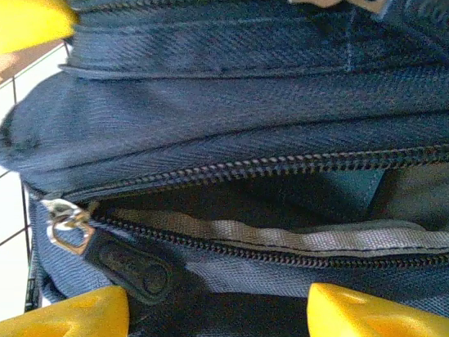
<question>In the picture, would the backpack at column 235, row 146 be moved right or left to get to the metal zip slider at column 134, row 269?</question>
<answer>left</answer>
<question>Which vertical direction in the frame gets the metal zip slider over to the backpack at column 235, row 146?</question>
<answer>up</answer>
